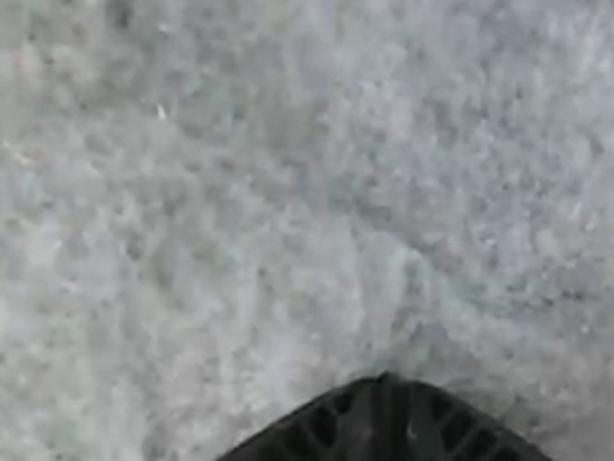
(1) i need the depth for point (74, 248)
(in centimetres) Round it.
Solution: 12 centimeters
(2) Please tell me the depth of point (18, 297) as seen from the camera. (in centimetres) Round it.
Solution: 12 centimeters
(3) How far is it from point (223, 179) over to point (16, 181)? (in centimetres) Round it.
Solution: 2 centimeters
(4) What depth would a depth sensor at the camera report for point (379, 161)? (in centimetres) Round it.
Solution: 11 centimeters
